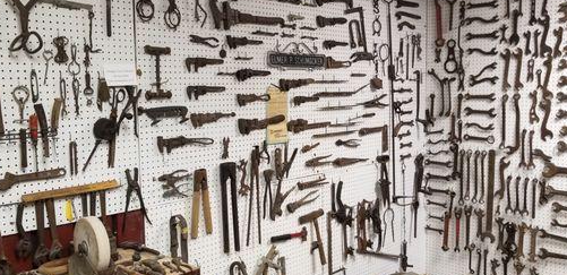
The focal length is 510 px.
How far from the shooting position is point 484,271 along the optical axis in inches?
178

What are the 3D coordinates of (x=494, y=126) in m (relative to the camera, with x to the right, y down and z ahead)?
(1.81, -0.10, 4.42)

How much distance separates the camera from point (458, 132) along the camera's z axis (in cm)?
464

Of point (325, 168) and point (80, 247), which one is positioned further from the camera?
point (325, 168)

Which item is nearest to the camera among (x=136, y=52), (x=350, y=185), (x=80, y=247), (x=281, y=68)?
(x=80, y=247)

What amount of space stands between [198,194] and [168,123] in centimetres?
45

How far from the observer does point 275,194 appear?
3460 millimetres

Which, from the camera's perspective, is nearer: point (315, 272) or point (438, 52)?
point (315, 272)

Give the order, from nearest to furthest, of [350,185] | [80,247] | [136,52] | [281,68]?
[80,247], [136,52], [281,68], [350,185]

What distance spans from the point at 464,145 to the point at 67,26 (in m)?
3.51

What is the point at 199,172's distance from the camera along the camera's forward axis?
295 centimetres

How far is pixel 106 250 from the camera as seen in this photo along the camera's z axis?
2056 mm

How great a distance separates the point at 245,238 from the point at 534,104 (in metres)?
2.61

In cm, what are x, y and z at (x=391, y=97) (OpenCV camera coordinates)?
(94, -35, 448)

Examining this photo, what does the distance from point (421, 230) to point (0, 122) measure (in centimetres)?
387

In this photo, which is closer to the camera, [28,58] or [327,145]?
[28,58]

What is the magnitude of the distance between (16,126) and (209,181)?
3.75 ft

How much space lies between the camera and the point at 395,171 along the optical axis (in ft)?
15.0

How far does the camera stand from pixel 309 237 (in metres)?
3.76

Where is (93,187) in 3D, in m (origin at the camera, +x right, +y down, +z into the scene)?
(-0.95, 0.25, 2.50)

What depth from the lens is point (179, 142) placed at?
112 inches

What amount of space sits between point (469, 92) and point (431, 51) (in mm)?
530

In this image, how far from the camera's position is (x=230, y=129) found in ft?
10.3
